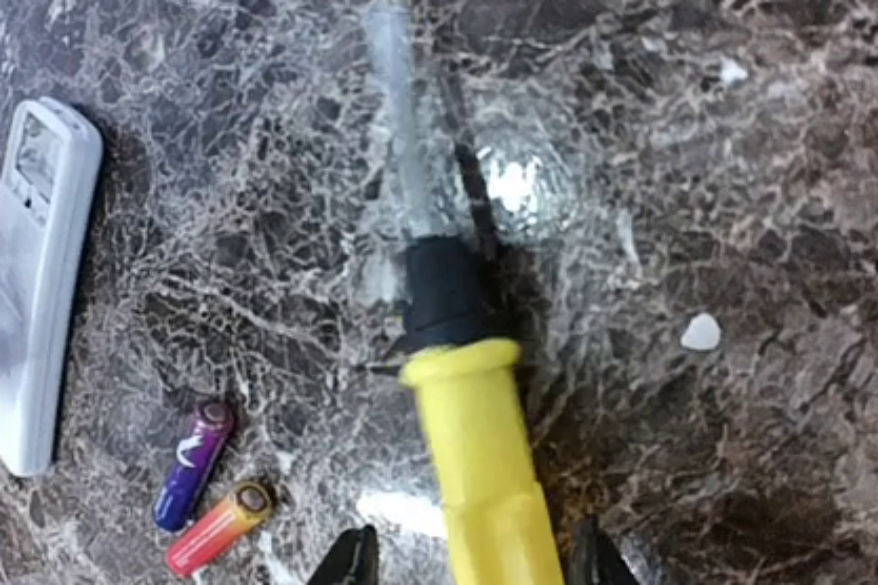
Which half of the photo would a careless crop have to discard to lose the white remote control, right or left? left
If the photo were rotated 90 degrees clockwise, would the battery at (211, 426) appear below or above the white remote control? below
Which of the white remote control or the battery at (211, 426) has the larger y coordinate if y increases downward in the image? the battery
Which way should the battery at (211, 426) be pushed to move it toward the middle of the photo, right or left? right
